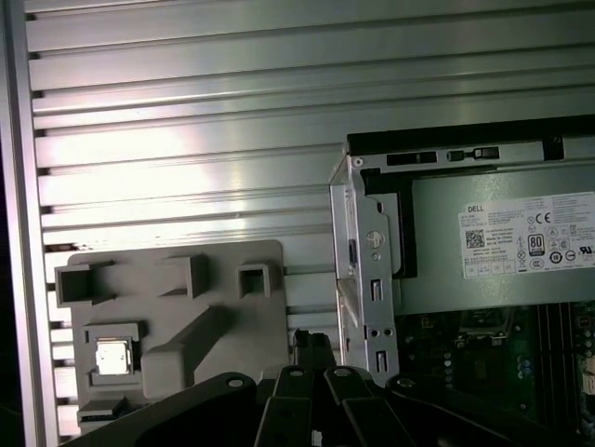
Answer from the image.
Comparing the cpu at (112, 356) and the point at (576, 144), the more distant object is the cpu at (112, 356).
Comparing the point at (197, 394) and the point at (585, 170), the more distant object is the point at (585, 170).
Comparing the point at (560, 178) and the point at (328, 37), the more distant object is the point at (328, 37).
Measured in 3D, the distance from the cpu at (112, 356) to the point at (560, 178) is 15.4 inches.
